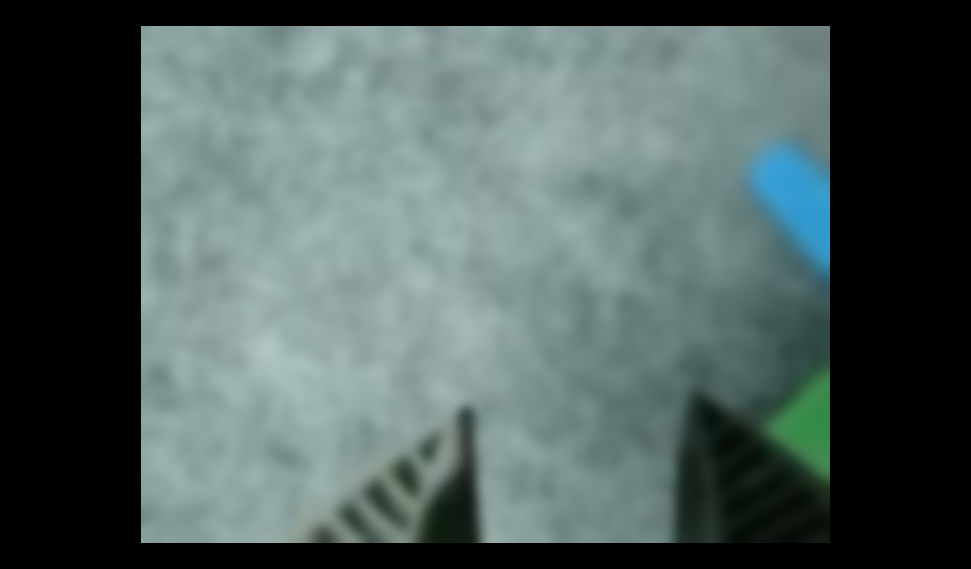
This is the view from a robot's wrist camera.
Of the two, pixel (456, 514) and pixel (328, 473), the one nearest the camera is pixel (456, 514).
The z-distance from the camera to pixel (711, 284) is 6.6 inches.
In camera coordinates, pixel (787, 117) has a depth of 6.7 inches.
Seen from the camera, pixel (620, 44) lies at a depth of 6.8 inches.
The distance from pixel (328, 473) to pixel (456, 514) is 2.2 inches.
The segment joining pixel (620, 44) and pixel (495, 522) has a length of 3.0 inches.
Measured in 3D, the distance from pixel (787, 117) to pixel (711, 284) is 1.1 inches.
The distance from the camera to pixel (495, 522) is 6.6 inches.
